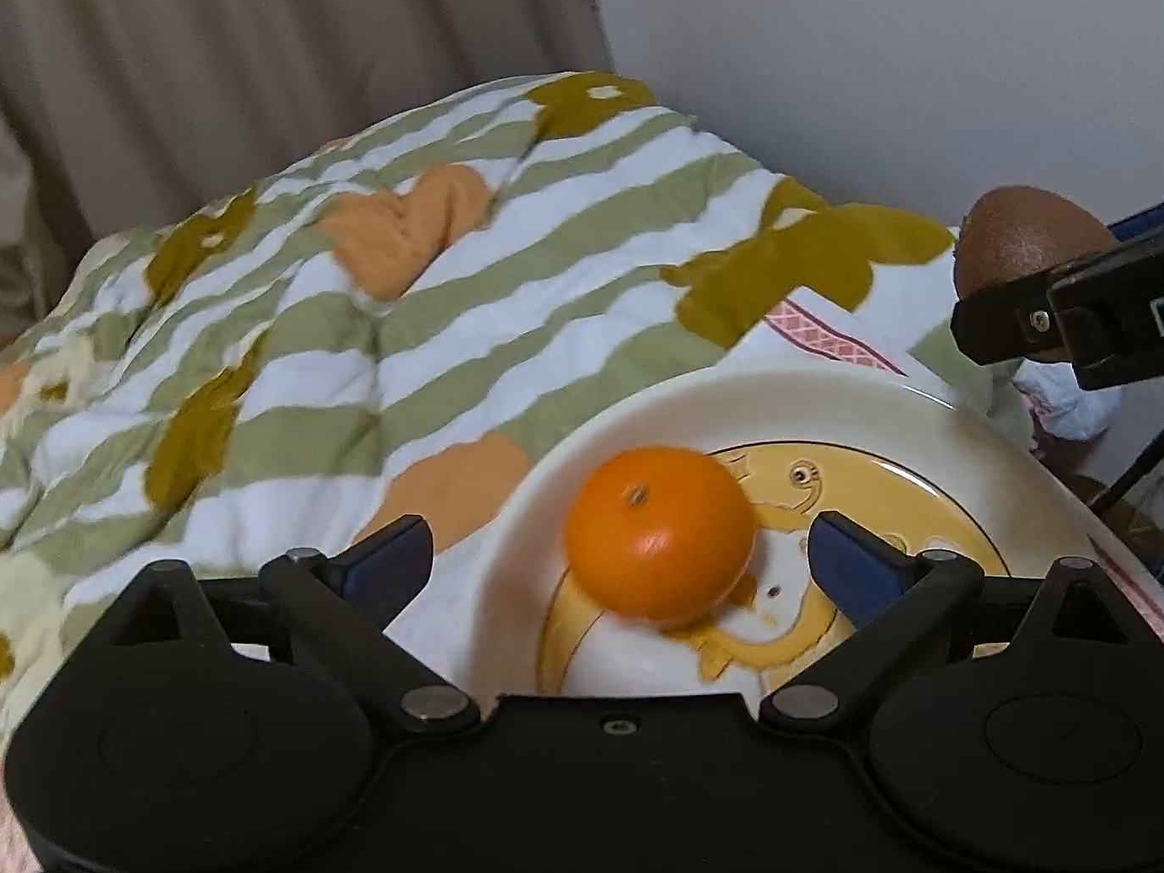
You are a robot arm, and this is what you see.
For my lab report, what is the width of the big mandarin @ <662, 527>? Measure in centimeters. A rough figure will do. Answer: My estimate is 6cm.
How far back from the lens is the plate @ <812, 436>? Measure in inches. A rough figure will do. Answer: 9in or so.
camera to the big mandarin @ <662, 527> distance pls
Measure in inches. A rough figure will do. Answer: Its depth is about 7in.
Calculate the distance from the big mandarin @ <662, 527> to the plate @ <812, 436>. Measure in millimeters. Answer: 83mm or so.
